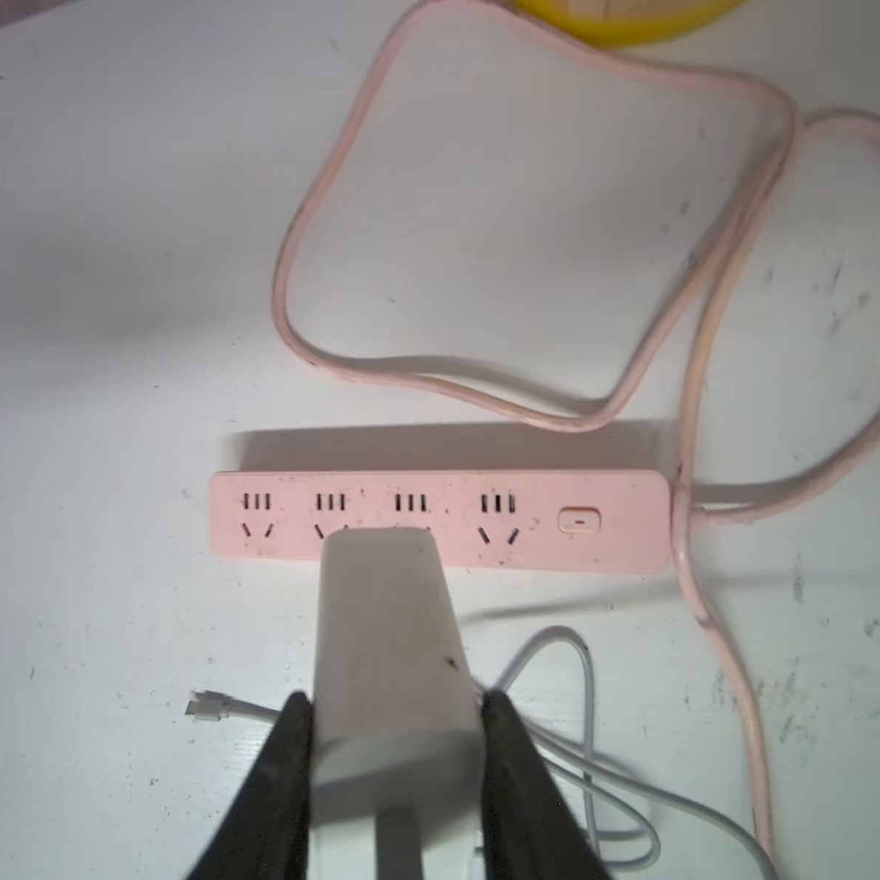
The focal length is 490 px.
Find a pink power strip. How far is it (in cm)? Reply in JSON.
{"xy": [554, 521], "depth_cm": 22.6}
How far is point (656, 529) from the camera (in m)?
0.217
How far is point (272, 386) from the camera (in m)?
0.292
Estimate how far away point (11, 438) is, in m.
0.339
